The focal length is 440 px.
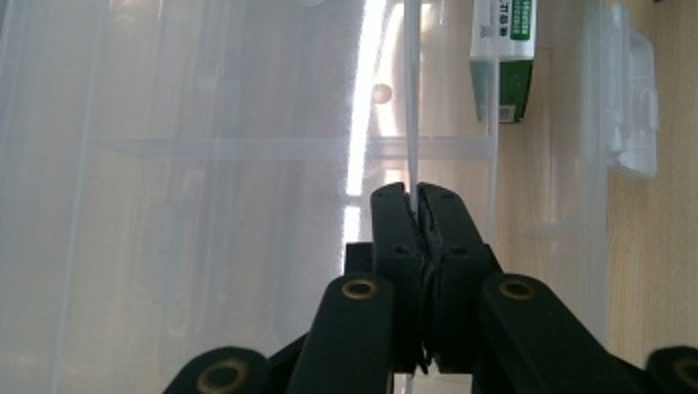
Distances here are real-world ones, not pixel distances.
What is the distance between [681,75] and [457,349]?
0.26 meters

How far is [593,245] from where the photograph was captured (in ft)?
0.53

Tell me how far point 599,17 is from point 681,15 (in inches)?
4.97

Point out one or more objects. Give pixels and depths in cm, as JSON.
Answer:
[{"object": "carton", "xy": [507, 37], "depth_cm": 18.4}]

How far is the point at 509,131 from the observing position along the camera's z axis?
271 millimetres

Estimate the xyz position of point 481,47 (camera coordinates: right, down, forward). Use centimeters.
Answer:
(5.8, -6.5, 18.6)

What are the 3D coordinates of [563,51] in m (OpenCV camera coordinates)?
(0.135, -0.092, 0.267)

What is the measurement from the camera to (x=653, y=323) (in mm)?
236

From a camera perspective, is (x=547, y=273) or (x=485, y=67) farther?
(x=547, y=273)

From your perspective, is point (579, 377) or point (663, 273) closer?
point (579, 377)

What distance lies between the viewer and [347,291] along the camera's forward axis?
76 millimetres

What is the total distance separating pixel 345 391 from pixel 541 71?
269 mm

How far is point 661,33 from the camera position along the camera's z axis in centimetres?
25.1

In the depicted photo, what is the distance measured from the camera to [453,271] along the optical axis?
0.262 feet

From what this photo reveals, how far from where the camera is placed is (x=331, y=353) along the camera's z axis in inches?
2.40

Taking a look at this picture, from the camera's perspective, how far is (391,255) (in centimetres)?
8.4

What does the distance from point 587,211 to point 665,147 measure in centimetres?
12.5

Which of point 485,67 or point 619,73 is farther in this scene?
point 485,67
